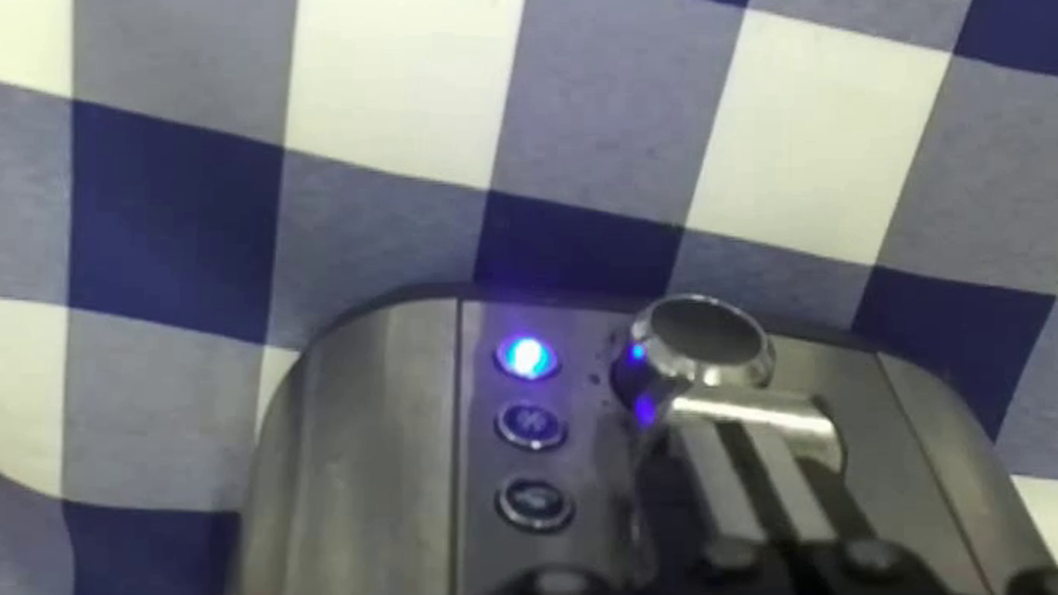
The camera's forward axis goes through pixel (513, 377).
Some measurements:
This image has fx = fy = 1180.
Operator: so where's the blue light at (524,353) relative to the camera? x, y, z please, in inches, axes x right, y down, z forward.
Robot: (0.1, -0.2, 8.2)
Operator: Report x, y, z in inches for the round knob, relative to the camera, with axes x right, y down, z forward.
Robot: (1.2, -0.3, 7.6)
